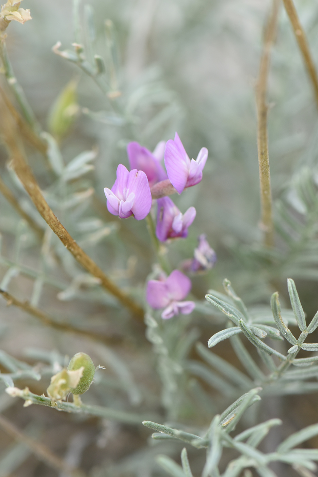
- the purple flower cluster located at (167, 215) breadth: 1.6 centimetres.
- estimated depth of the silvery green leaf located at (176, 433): 10.8 centimetres.
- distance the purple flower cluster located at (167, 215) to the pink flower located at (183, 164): 1.1 centimetres.
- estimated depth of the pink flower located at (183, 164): 11.8 centimetres.
